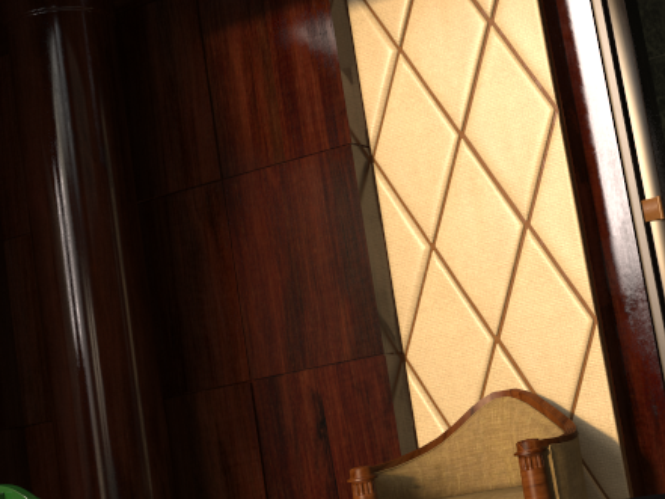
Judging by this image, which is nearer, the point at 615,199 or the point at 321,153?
the point at 615,199

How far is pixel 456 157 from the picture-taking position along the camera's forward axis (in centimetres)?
378

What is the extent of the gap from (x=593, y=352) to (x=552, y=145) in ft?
1.88

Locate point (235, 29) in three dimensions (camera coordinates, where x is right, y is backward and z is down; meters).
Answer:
(-0.29, -4.08, -0.67)

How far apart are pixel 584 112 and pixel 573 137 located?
93mm

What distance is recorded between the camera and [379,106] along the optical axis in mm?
3907

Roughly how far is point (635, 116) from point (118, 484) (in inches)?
69.1

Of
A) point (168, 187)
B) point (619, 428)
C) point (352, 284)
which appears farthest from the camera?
point (168, 187)

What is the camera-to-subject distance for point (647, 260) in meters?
3.61

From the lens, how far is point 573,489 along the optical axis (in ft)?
10.3

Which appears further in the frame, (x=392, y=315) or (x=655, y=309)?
(x=392, y=315)

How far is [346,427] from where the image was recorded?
382cm

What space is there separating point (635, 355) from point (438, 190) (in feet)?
2.37

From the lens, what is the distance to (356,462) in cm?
380

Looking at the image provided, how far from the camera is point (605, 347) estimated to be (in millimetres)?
3547

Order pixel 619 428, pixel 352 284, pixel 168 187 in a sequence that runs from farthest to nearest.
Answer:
pixel 168 187, pixel 352 284, pixel 619 428

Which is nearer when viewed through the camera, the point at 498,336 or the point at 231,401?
the point at 498,336

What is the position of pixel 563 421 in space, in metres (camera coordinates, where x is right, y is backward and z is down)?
(0.59, -3.39, 0.44)

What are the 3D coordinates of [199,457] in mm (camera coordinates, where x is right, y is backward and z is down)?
(-388, -4080, 617)

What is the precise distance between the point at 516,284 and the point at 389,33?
0.84 metres

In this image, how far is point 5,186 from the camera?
454 centimetres

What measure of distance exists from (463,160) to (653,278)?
63cm

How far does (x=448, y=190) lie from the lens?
379 centimetres
